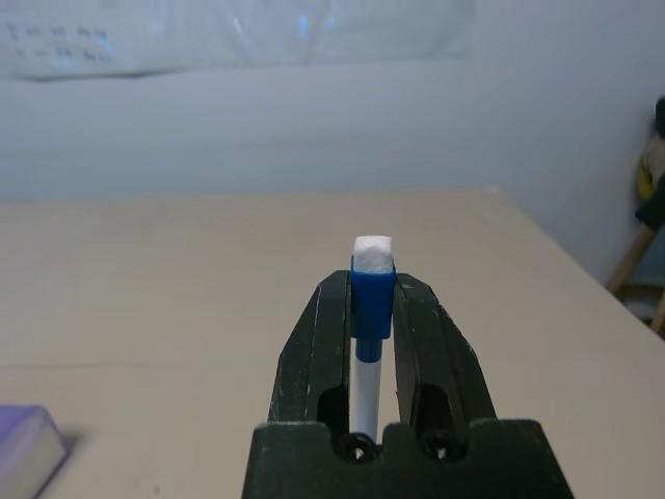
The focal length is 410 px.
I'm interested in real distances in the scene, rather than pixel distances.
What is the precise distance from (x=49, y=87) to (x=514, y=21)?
1344 millimetres

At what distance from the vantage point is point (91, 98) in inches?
47.26

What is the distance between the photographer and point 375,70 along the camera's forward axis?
1.168 meters

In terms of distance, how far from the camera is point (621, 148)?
1.280 metres

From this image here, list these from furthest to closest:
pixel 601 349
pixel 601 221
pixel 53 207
pixel 601 221
pixel 53 207
pixel 601 349

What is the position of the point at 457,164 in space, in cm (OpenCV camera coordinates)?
(41.5, -27.1, 130.6)

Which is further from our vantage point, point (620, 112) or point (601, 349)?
point (620, 112)

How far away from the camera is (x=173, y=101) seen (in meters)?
1.205

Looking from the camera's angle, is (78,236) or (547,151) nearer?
(78,236)

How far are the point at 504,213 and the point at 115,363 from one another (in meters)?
0.715

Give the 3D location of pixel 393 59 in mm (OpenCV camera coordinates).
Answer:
(185, -539, 1156)

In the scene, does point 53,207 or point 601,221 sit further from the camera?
point 601,221

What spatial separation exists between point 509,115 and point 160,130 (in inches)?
41.93

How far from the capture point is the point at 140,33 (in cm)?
112.1

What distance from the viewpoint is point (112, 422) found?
380 mm

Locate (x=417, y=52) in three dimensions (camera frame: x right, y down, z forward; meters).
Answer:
(0.252, -0.557, 1.147)

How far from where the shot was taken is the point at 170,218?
2.804 ft

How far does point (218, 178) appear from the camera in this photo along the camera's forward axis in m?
1.323

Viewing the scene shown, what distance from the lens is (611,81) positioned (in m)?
1.183

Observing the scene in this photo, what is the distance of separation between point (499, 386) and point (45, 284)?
2.135 feet

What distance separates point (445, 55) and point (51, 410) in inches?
47.14

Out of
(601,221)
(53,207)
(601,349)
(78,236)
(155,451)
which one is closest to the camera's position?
(155,451)

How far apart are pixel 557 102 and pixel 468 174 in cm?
32.4
